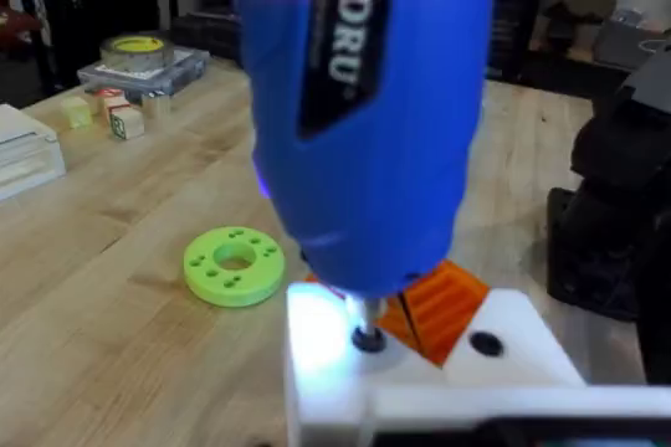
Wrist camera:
Jaw opening for the green baseplate seen at (232, 262)? Round it.
roughly 3 inches

